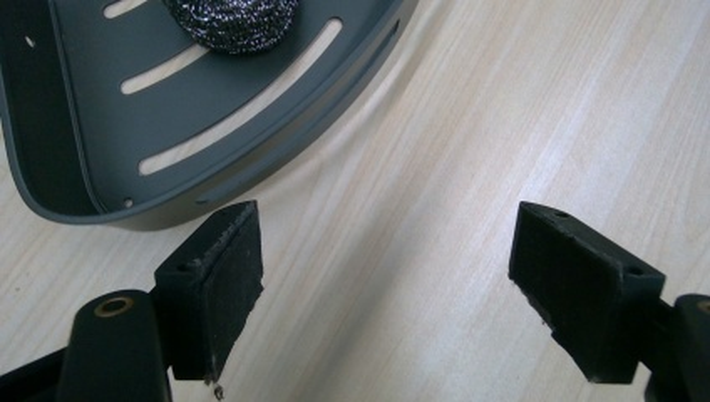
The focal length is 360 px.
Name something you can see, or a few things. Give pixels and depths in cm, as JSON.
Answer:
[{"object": "scrubber", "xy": [230, 20], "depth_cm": 14.5}, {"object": "rack", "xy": [101, 126], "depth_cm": 16.8}]

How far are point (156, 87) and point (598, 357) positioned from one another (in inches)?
7.59

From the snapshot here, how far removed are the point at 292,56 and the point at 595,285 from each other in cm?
15.6

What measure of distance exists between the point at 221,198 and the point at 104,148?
0.209 ft

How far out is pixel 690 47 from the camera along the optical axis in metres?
0.182

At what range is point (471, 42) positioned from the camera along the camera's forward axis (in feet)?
0.587

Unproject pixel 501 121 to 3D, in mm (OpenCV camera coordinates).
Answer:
(70, -38, 174)

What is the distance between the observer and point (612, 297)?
0.066 m

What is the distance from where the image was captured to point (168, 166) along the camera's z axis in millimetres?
166

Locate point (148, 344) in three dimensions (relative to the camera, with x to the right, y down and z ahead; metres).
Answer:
(-0.031, 0.022, 0.055)

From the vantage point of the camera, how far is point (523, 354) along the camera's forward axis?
0.522 ft

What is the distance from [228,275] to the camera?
0.077m

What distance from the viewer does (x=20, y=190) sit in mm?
125

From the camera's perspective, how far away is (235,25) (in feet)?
0.483

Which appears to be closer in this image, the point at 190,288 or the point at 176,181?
the point at 190,288

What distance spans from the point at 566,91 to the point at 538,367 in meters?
0.130

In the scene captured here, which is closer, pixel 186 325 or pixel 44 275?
pixel 186 325

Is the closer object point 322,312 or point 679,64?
point 322,312
